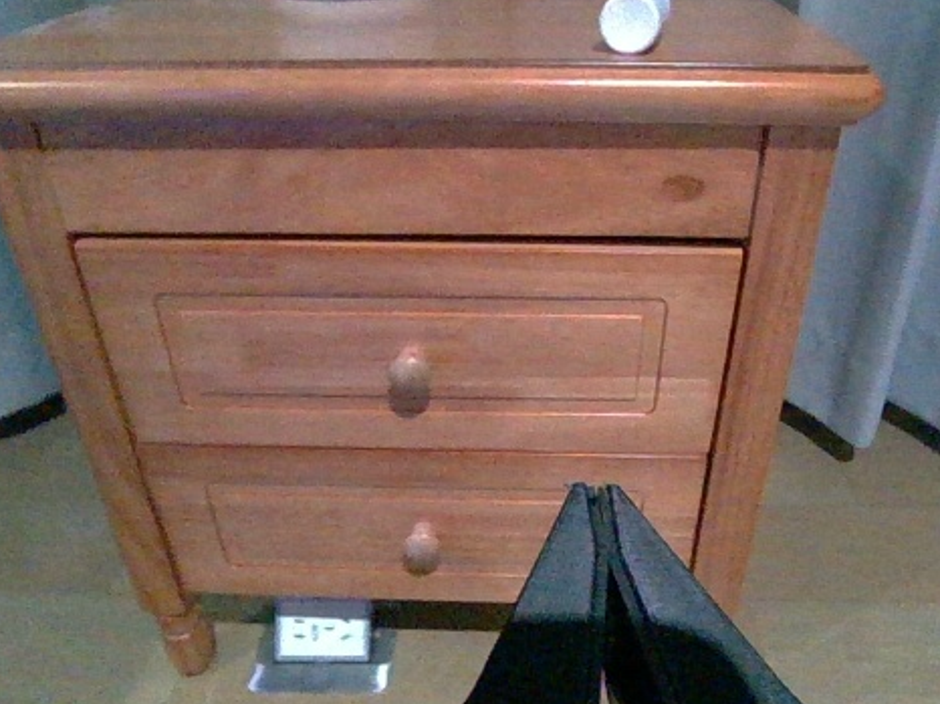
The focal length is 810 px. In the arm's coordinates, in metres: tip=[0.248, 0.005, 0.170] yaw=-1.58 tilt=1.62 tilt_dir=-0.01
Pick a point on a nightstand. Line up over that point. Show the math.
Nightstand: at (725, 99)
Spot straight below the gripper: below the picture
Gap right in the picture ~ 0.088 m
Gap up in the picture ~ 0.326 m
Picture right, in the arm's axes = (cos(yaw), sin(yaw)) = (cos(-1.58), sin(-1.58)) = (-0.009, -1.000)
Picture up, in the arm's axes = (-sin(yaw), cos(yaw)) = (1.000, -0.009)
Move = gap right * picture right + gap up * picture up = 0.088 * (-0.009, -1.000) + 0.326 * (1.000, -0.009) = (0.325, -0.091) m
Goal = tip + move = (0.248, 0.005) + (0.325, -0.091) = (0.573, -0.086) m
Distance to move = sqrt(0.325**2 + (-0.091)**2) = 0.337 m
Lined up before the move (within 0.02 m)? 0.337 >= 0.02, so no
